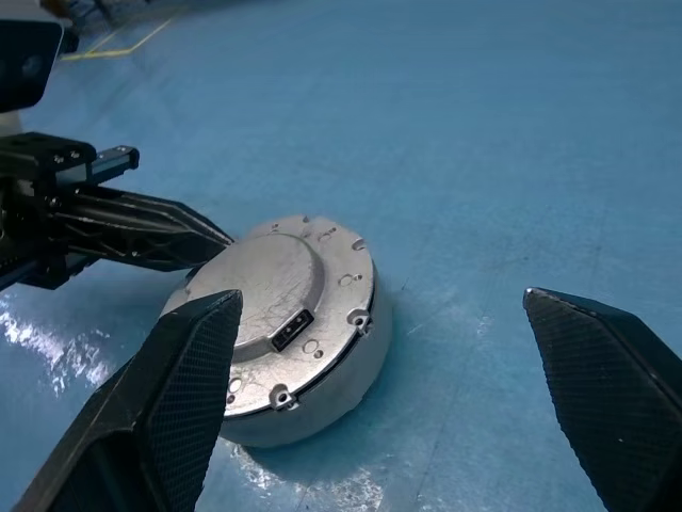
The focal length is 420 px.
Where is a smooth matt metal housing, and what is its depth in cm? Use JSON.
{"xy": [330, 394], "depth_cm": 14.0}
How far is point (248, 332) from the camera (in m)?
0.15
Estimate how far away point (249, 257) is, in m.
0.17
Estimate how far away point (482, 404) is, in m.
0.15
